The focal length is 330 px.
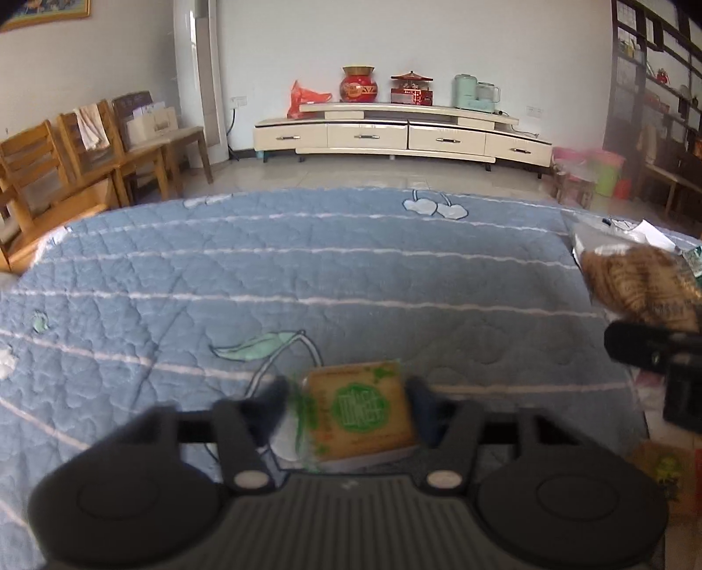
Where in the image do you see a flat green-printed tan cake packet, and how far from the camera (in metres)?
[360,408], 0.119 metres

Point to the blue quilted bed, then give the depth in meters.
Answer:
(307, 272), 0.240 meters

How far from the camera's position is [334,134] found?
88.08 inches

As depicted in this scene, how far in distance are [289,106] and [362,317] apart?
2782 millimetres

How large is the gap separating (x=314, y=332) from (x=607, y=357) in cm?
19.1

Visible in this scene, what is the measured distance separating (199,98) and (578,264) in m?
2.812

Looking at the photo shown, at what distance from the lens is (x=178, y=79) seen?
6.381ft

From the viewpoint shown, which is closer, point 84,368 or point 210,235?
point 84,368

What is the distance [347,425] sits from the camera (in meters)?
0.115

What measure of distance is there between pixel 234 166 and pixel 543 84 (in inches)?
106.10

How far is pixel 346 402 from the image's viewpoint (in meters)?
0.120

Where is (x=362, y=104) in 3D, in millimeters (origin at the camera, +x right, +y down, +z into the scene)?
(95, -1524, 2104)

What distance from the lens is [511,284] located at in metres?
0.224

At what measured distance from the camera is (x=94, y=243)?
1.035ft

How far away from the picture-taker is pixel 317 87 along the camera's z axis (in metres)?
2.215

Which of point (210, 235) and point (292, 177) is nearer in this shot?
point (210, 235)

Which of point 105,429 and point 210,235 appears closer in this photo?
point 105,429

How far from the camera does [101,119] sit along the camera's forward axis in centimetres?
133.4

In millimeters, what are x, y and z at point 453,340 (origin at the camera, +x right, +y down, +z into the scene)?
(60, 18, 184)
